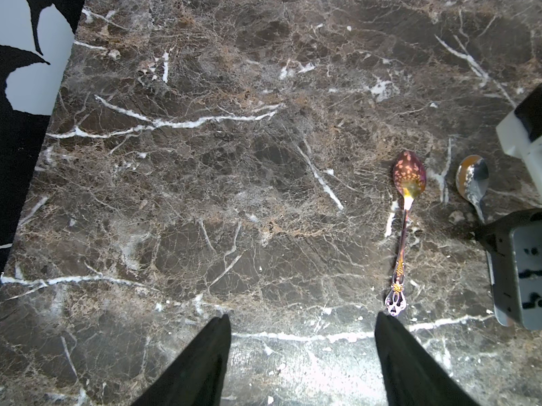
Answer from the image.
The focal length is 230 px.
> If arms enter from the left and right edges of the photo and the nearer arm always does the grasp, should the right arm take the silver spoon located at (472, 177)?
yes
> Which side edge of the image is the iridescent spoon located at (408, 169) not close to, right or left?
left
